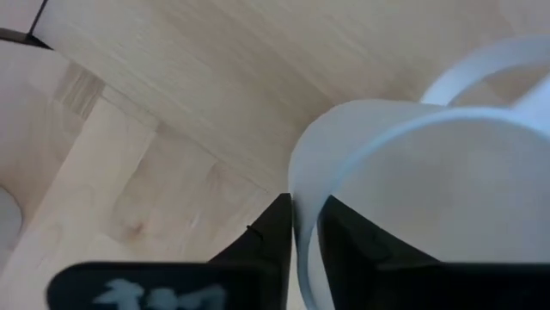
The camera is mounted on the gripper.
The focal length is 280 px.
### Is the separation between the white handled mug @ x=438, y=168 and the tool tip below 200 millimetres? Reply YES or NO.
YES

